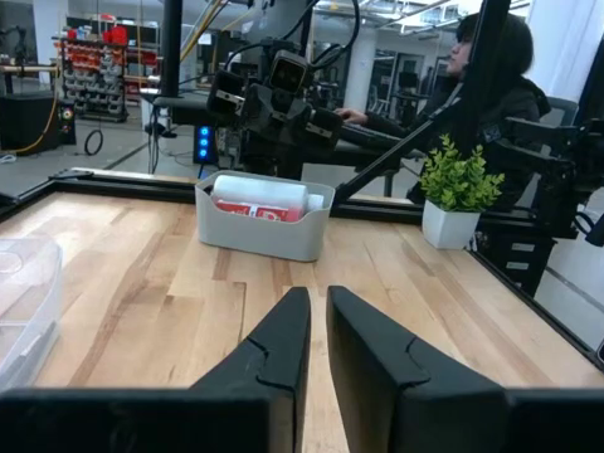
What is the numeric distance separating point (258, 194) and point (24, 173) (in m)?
3.492

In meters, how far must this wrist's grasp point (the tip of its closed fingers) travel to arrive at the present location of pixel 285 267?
0.444

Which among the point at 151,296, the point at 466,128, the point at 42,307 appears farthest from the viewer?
the point at 466,128

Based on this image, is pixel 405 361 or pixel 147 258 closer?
pixel 405 361

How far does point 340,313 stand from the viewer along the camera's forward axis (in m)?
0.089

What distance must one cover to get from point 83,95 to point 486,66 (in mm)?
4608

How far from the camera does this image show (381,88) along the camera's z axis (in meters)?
4.222

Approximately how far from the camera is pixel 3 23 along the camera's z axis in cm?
383.6

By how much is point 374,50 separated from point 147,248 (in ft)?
13.374

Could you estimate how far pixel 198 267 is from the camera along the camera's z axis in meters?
0.519

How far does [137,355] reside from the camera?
348mm

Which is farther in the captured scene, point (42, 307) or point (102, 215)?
point (102, 215)

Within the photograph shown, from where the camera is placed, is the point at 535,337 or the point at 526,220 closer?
the point at 535,337

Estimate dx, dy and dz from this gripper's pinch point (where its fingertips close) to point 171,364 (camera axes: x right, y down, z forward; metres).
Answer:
(-0.117, 0.098, 0.233)

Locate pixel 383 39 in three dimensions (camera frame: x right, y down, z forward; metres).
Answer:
(0.796, -1.840, 4.059)

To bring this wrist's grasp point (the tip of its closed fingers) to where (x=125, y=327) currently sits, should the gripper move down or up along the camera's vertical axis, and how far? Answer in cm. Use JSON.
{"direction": "down", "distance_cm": 7.8}

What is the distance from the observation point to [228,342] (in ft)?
1.258

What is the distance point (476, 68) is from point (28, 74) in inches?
179.22

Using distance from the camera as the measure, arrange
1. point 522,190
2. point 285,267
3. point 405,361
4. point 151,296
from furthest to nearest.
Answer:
1. point 522,190
2. point 285,267
3. point 151,296
4. point 405,361

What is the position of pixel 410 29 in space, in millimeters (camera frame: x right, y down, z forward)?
(1058, -1921, 4030)

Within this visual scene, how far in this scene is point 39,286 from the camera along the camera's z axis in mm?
421

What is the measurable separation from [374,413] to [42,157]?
4.470 m

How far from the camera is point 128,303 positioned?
42.1 centimetres

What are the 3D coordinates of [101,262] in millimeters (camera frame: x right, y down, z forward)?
(-254, 45, 501)

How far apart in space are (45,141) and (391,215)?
4.165 m

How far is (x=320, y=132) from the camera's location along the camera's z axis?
58.7 cm

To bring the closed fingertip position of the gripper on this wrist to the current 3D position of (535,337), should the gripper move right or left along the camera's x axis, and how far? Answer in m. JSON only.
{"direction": "right", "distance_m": 0.253}
